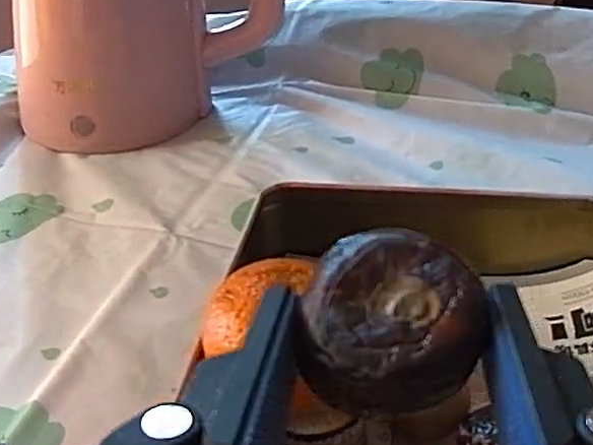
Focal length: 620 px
If you counted objects on each side of the photo's vertical midline, which side's count, right or left, would leave out the dark brown wrinkled fruit at (398, 324)? Left
When the dark brown wrinkled fruit at (398, 324) is spotted before the pink kettle at (111, 36) during a straight side-to-side glance across the photo, toward which side, left or right, is the glance moving? Left
If both sat the same distance from one lamp, which of the pink kettle at (111, 36) or the dark brown wrinkled fruit at (398, 324) would cast the larger shadow? The pink kettle
Suppose both were swapped for identical balls at the same spots. Which ball would appear larger, the dark brown wrinkled fruit at (398, 324) or the pink kettle at (111, 36)? The dark brown wrinkled fruit
